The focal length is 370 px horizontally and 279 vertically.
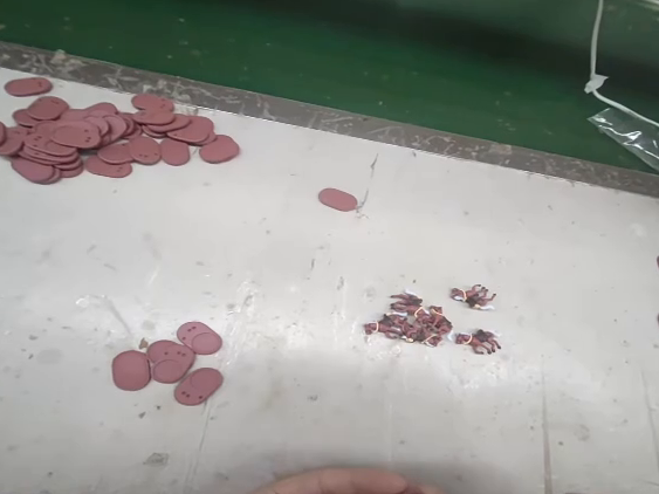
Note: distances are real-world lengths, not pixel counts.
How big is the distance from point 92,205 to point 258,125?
0.17m

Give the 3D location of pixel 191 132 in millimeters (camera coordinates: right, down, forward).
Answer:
(-117, -125, 341)

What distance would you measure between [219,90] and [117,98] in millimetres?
87

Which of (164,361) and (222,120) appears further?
(222,120)

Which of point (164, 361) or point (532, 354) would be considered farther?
point (532, 354)

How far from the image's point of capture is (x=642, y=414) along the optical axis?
273mm

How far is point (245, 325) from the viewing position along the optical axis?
10.55 inches

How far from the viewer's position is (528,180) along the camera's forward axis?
0.38 meters

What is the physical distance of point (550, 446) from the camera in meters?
0.25

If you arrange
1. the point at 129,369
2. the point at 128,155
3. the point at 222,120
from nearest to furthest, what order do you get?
the point at 129,369
the point at 128,155
the point at 222,120

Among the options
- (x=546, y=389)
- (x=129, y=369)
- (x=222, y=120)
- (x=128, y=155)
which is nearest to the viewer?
(x=129, y=369)

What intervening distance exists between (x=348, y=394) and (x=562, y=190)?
0.34 m

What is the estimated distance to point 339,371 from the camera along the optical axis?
0.848ft

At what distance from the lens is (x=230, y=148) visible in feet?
1.13

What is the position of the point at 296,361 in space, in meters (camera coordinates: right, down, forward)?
(-0.025, 0.114, 0.260)

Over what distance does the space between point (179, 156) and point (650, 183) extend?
0.47 meters

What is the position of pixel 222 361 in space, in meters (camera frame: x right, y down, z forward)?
(-0.078, 0.111, 0.253)

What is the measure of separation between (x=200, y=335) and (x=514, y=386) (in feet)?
0.82

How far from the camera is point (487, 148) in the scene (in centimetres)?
38.9

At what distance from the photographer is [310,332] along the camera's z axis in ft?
0.89

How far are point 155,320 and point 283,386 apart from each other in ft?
0.37

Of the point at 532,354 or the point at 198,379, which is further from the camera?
the point at 532,354

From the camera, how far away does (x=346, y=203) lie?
332 millimetres
